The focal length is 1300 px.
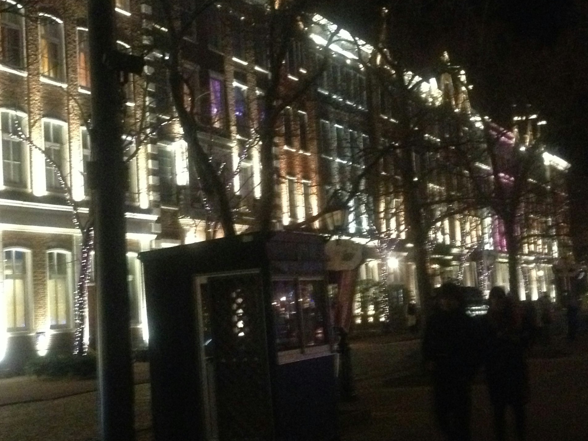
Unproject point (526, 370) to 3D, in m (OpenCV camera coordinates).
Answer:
(2.52, 1.62, 14.33)

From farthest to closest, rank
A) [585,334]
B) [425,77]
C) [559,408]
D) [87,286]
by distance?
1. [585,334]
2. [87,286]
3. [425,77]
4. [559,408]

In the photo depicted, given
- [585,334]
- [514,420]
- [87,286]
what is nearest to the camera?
[514,420]

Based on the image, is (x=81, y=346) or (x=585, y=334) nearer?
(x=81, y=346)

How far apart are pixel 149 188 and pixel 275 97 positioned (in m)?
21.5

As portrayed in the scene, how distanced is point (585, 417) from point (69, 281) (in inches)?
870

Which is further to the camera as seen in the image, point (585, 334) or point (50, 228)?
point (585, 334)

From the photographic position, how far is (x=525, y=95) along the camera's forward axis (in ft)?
118

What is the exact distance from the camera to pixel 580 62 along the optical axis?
3442 cm

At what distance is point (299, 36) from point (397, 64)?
4.47 m

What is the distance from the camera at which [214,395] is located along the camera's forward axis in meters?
14.5

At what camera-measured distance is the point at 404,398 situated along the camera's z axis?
24270 millimetres

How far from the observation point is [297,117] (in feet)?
185

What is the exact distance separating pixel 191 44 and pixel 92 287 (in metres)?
11.8

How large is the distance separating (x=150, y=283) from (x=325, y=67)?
8534 millimetres

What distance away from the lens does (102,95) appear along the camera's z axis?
14125 mm

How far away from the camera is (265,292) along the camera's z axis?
14.3 metres

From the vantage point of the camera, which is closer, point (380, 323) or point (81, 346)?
point (81, 346)

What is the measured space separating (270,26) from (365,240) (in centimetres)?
3182

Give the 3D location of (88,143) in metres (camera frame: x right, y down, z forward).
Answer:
(-6.41, -2.41, 40.08)

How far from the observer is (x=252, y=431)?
14.4 metres

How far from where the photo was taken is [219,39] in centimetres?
4826

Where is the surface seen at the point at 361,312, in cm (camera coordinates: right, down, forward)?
(295, 403, 5777)
